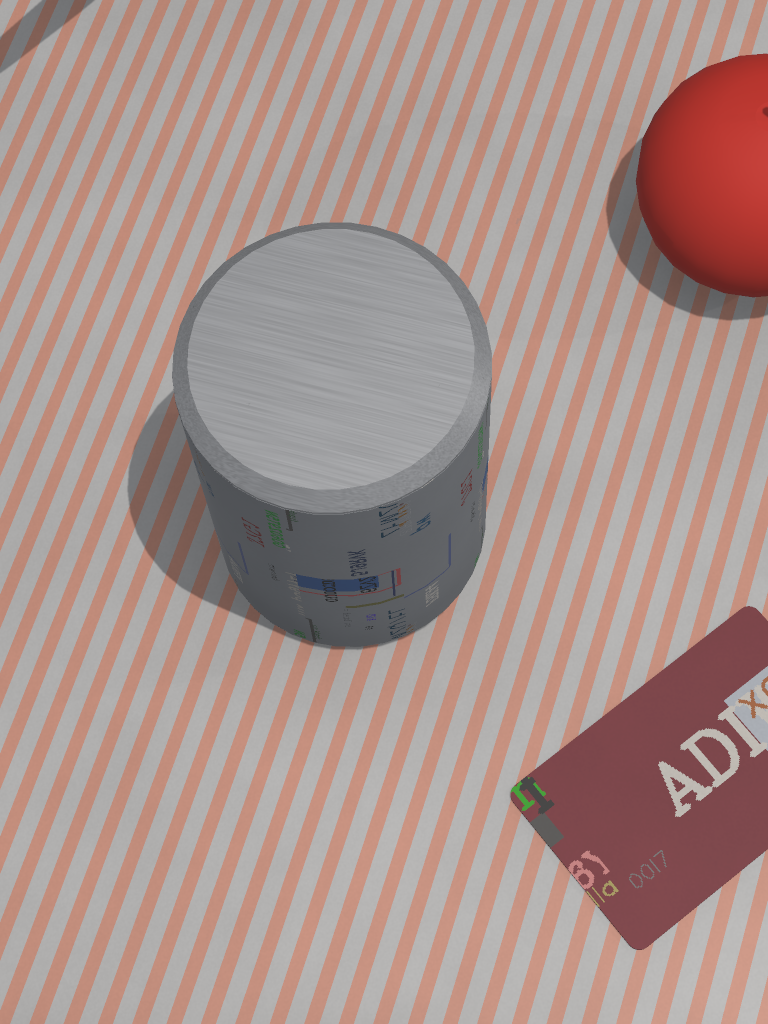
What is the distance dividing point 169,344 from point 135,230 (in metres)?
0.039

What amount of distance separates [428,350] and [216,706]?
0.445 feet

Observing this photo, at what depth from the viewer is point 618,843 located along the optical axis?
21.00 inches

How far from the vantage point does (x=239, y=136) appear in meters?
0.614

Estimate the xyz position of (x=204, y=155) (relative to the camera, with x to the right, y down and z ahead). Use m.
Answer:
(-0.054, -0.107, 0.612)

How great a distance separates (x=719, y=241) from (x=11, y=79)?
0.227 metres

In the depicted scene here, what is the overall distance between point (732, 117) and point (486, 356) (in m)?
0.123

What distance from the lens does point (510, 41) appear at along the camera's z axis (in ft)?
2.046

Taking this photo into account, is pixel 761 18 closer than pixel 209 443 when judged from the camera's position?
No

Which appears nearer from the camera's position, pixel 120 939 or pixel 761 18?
pixel 120 939

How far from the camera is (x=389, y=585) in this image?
0.509 m

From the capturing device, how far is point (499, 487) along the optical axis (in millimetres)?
571

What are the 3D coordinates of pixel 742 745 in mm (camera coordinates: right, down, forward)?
(96, 62, 542)

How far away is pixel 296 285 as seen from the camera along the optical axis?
18.60 inches

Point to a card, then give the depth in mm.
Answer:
[665, 785], 538 mm

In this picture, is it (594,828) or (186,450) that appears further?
(186,450)

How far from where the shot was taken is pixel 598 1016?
0.518 meters

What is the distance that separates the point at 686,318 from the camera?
0.588m
